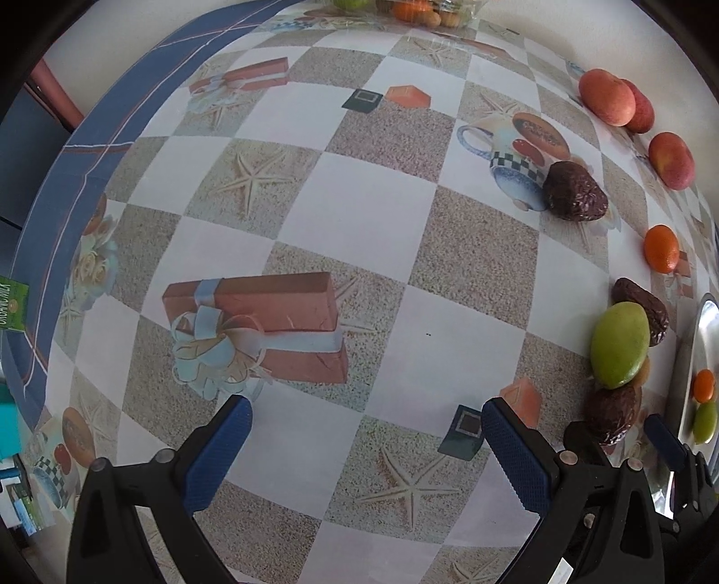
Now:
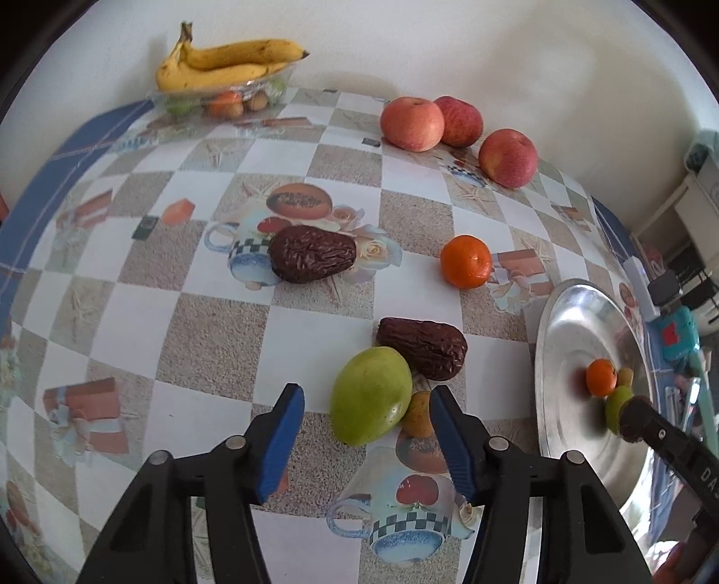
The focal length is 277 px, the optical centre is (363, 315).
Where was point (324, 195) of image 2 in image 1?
[561, 138]
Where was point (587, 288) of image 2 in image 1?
[714, 305]
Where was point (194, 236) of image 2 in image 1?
[442, 128]
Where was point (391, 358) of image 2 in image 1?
[645, 317]
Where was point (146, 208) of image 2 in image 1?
[356, 81]
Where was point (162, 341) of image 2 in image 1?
[419, 237]
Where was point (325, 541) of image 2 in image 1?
hidden
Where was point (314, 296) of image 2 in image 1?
[571, 236]
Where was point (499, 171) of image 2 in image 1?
[667, 170]
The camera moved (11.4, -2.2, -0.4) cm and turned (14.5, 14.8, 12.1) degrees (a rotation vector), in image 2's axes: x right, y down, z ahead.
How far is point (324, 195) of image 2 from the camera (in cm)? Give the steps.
In image 1: (561, 138)
Lens distortion: too large to triangulate
Depth by eye ≈ 21.0 cm
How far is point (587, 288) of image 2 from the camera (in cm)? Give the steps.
In image 1: (714, 305)
Lens distortion: too large to triangulate
Depth by eye ≈ 20.2 cm
